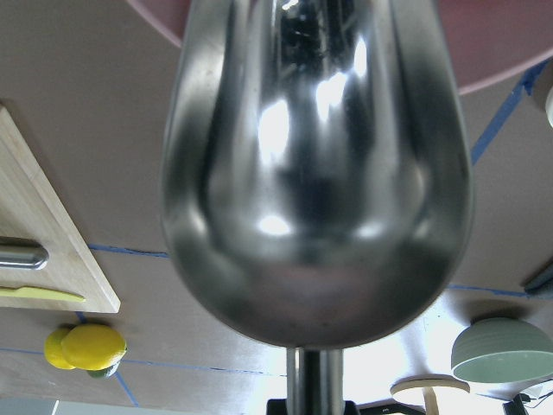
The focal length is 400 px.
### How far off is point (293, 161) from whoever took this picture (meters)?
0.092 meters

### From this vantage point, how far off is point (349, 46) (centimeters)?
9.2 centimeters

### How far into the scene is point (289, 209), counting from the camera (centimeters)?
9.3 centimeters

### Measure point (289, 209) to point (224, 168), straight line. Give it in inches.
0.8 inches

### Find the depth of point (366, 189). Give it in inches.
3.7 inches

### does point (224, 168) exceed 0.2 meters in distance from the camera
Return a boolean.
False

